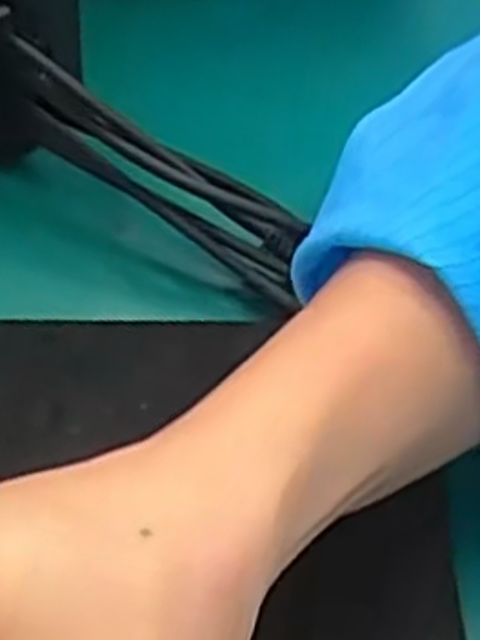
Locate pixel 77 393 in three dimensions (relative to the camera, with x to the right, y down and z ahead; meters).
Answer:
(-0.048, 0.022, 0.325)

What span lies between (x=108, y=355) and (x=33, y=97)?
0.097m

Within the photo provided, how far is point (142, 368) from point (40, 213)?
9.0 centimetres

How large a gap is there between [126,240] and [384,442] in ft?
0.550

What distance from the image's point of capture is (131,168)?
358 mm

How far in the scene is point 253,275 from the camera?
35.7cm

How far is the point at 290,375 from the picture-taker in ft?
0.753

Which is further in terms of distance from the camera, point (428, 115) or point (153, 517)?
point (428, 115)

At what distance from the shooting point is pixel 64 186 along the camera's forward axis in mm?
395

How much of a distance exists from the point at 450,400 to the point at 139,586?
0.102 meters

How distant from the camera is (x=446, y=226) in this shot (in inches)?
10.25

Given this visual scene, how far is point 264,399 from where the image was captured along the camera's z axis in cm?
22.2

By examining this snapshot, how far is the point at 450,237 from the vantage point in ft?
0.849

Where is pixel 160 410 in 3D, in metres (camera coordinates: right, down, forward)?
(-0.023, 0.026, 0.326)

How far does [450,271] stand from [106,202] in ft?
0.559

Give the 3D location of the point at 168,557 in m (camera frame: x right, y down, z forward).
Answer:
(-0.012, 0.040, 0.187)

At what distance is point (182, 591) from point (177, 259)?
0.203 m

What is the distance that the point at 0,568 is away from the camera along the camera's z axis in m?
0.176

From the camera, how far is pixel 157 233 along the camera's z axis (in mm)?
381
